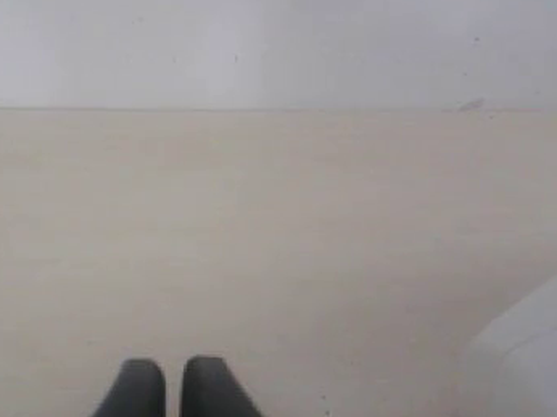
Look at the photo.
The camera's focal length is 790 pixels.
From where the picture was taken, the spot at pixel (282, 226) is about 51 cm away.
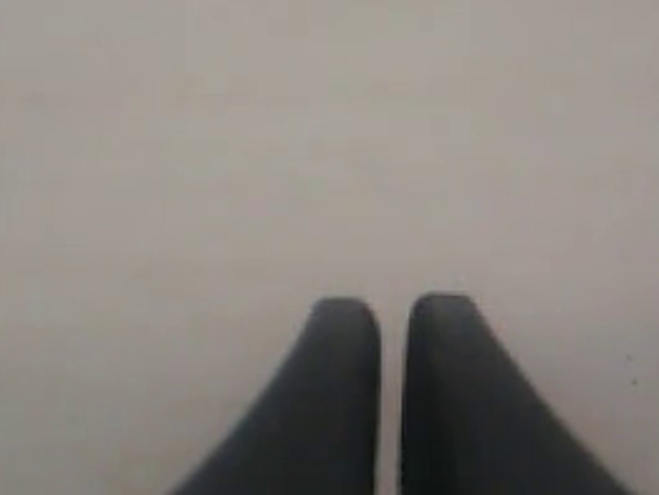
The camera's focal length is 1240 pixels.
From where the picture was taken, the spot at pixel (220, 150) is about 46 cm away.
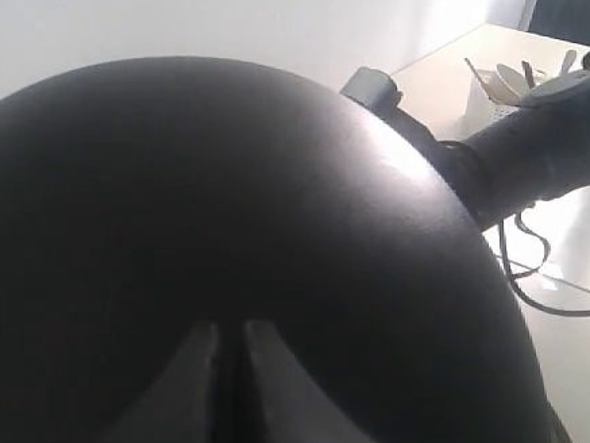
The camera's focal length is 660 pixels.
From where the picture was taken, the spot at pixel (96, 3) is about 62 cm away.
